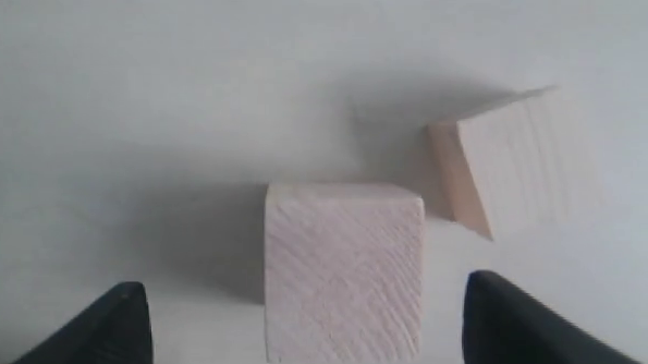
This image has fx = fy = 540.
(1) How far does the hand have to reach forward to get level with the smallest cube near (x=344, y=242)? No need to be exact. Reply in plain English.
Solution: For the fingertips to be even with the smallest cube near (x=344, y=242), the arm must advance 4 centimetres.
(2) Which side would I find the smallest cube near (x=344, y=242) on relative to my fingers, left or right? Reply in plain English.
Solution: In the photo, the smallest cube near (x=344, y=242) is found to the right of the gripper.
